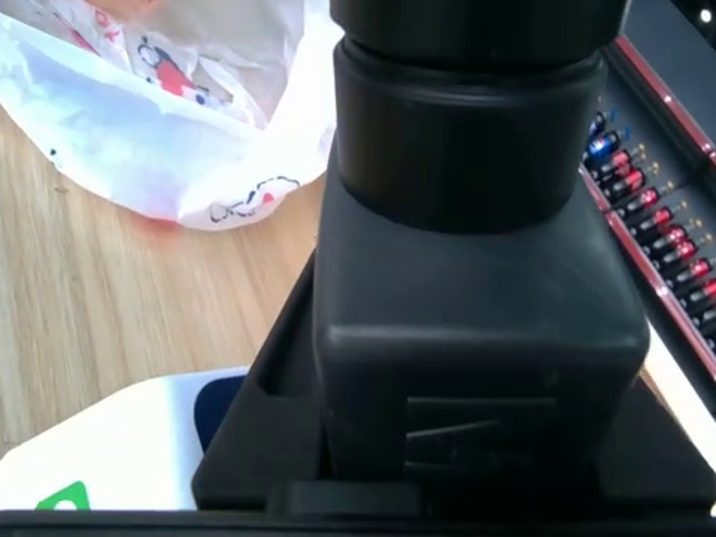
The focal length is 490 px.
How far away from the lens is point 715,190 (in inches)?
67.73

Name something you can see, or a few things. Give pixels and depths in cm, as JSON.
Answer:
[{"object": "scanner", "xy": [469, 299], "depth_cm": 5.3}]

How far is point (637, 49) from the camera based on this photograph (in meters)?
1.896

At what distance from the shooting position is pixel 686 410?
313 millimetres

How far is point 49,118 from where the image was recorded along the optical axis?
20.7 cm

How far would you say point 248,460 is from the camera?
0.072m

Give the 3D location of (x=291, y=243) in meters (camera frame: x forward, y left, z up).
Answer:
(0.357, 0.047, 0.017)

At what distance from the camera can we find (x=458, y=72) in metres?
0.050

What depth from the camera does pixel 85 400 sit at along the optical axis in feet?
0.566

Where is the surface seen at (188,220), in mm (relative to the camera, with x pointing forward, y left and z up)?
(248, 83, 24)

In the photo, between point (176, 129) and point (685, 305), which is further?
point (685, 305)

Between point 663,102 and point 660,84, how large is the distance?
80 millimetres

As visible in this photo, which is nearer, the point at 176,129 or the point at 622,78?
the point at 176,129

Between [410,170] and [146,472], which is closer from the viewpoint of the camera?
[410,170]

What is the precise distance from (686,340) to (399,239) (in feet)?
6.600

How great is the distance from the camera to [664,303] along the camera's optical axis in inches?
66.91

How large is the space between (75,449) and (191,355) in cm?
9.5

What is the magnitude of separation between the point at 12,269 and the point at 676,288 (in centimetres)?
191.2
